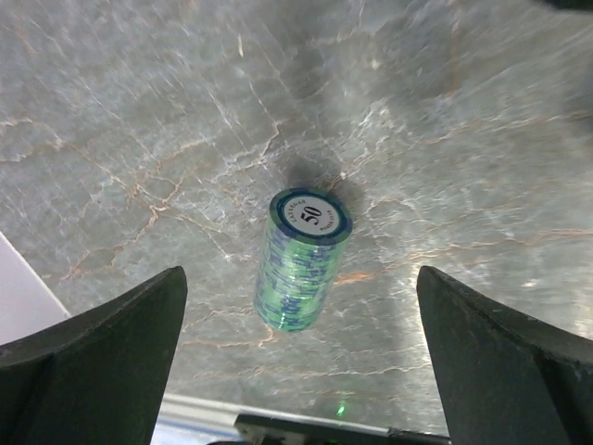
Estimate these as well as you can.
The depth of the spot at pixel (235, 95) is 18.3 cm.
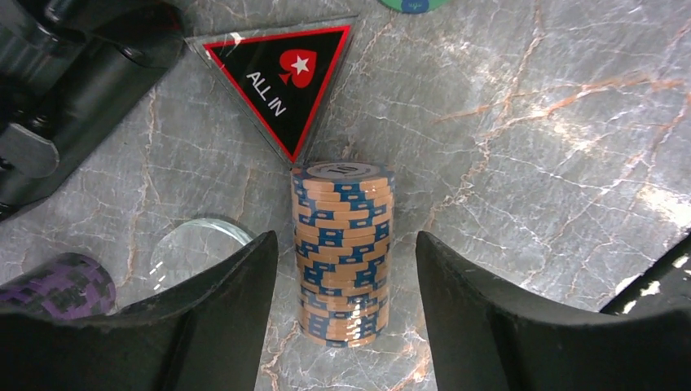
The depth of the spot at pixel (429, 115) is 14.6 cm.
